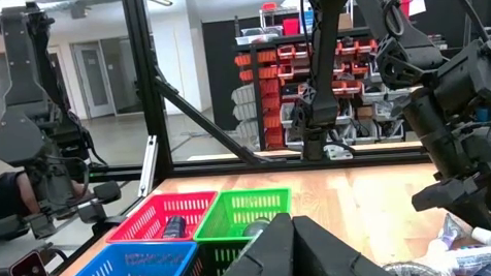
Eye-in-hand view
(1) Should the gripper move right or left so that it ends up closer to the blue tray at (x=134, y=269)?
Solution: Left.
(2) Along the horizontal axis of the image, is the blue tray at (x=134, y=269) left or right of the green tray at (x=239, y=207)?
Solution: Left.
(3) would the gripper's fingertips end up beyond the green tray at (x=239, y=207) after going 70 centimetres forward? Reply YES or NO.
Solution: YES.
(4) On the image's horizontal axis, does the red tray at (x=141, y=228) fall left or right of the green tray at (x=239, y=207)?
Solution: Left.
(5) In the displayed image, does the green tray at (x=239, y=207) lie down or up relative to the blue tray at (x=134, y=269)?
Solution: Up.
(6) fingertips past the blue tray at (x=134, y=269) after moving the gripper 20 centimetres forward? Reply YES or NO.
Solution: NO.
